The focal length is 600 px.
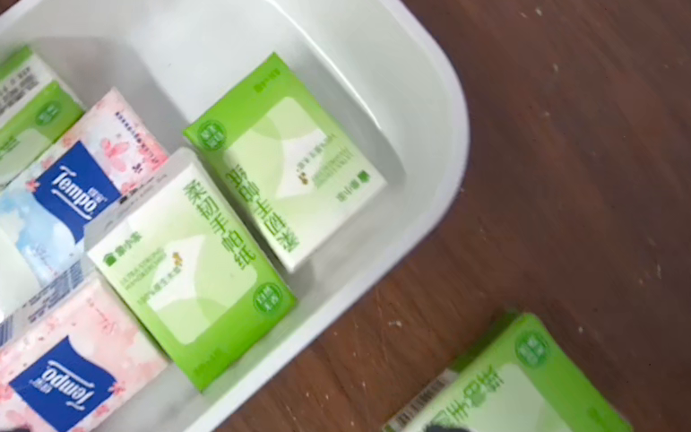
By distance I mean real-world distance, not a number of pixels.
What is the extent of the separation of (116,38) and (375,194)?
0.143 m

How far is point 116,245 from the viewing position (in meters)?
0.221

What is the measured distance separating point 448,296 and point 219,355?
10.6cm

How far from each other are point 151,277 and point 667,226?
22.7 cm

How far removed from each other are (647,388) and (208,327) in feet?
0.604

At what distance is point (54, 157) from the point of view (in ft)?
0.796

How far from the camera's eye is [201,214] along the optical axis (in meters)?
0.233

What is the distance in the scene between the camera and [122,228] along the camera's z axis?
0.221 metres

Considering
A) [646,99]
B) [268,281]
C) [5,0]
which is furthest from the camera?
[646,99]

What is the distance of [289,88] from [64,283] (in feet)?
0.401

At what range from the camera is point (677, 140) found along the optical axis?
32.0 centimetres

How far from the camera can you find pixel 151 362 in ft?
0.801

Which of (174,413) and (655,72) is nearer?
(174,413)

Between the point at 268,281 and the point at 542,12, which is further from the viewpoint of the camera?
the point at 542,12

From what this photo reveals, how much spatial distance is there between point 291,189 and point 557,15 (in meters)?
0.164

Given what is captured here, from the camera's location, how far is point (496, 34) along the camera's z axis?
31.7cm

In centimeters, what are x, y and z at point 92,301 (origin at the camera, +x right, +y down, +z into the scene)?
(-9.7, 3.2, 22.2)

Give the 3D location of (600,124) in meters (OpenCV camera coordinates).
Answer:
(0.113, -0.043, 0.317)

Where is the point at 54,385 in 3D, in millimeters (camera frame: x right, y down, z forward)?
(-113, 63, 225)

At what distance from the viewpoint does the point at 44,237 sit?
24.0 cm

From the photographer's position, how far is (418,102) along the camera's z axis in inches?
10.38

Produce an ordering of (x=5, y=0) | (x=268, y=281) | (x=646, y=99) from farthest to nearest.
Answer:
(x=646, y=99)
(x=5, y=0)
(x=268, y=281)

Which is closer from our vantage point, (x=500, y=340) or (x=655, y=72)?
(x=500, y=340)
